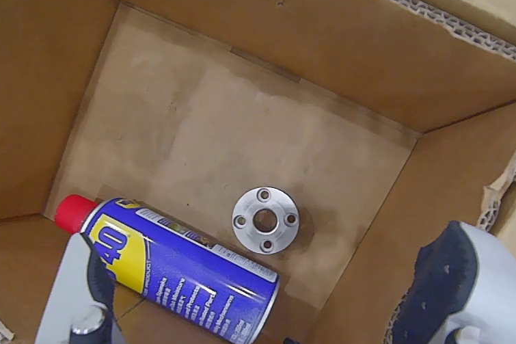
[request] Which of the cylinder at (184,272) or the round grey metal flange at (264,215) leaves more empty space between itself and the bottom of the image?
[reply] the round grey metal flange
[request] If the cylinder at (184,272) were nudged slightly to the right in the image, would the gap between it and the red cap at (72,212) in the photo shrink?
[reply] no
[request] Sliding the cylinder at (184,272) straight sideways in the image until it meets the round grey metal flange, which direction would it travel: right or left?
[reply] right
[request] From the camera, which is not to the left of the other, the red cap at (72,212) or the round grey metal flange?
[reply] the round grey metal flange
